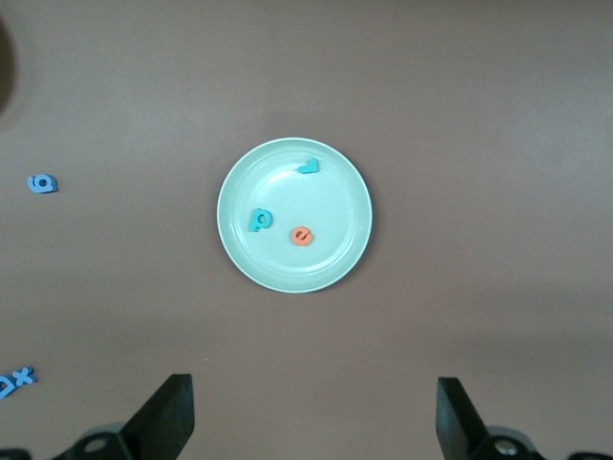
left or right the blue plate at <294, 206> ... Left.
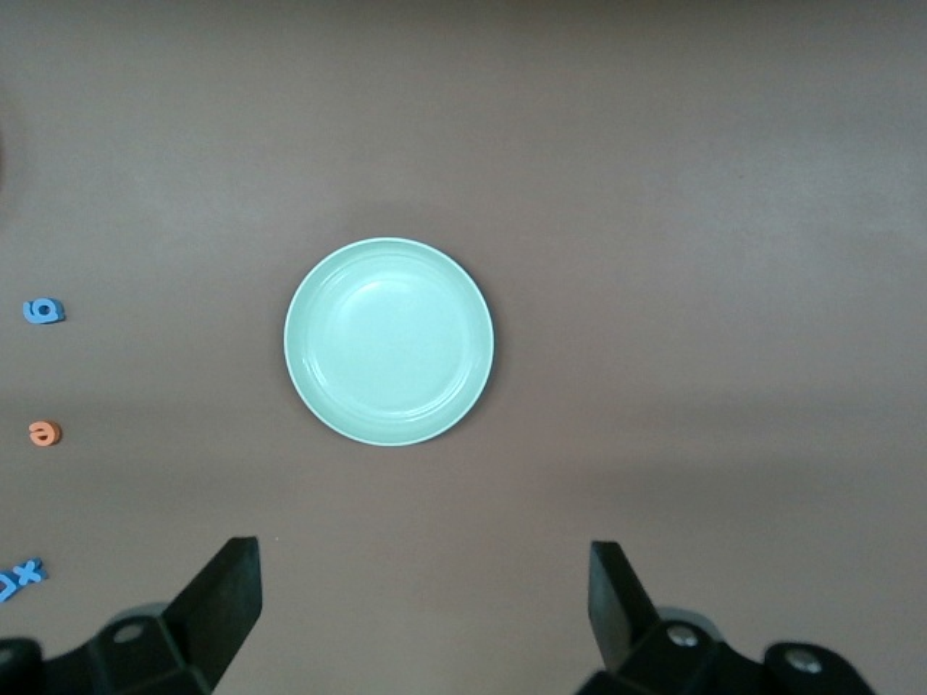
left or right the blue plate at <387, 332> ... Left.
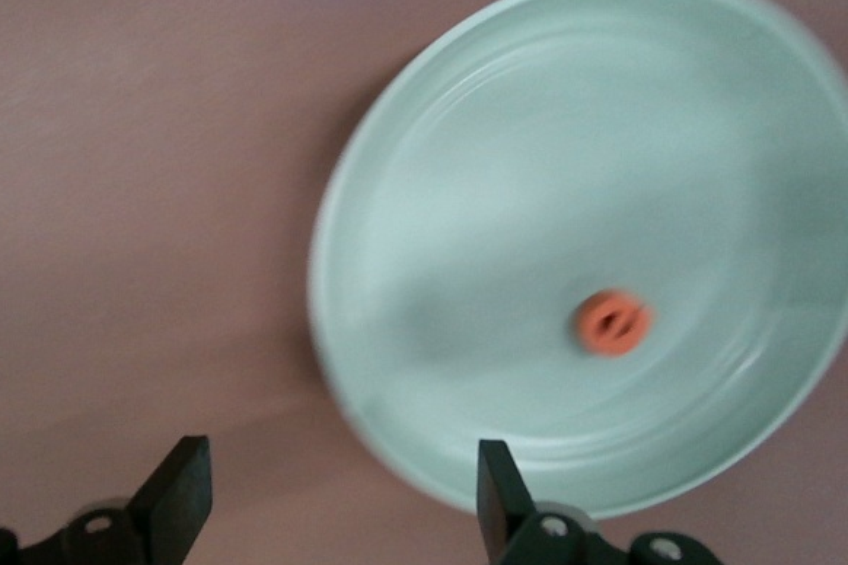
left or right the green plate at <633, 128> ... Right.
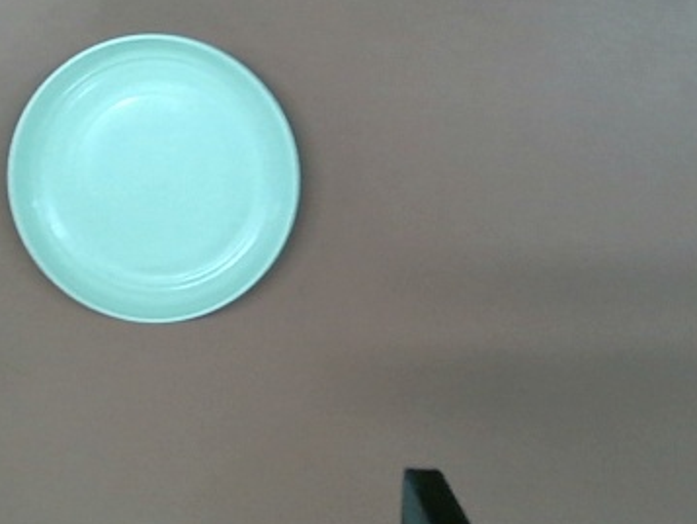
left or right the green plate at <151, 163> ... Left.
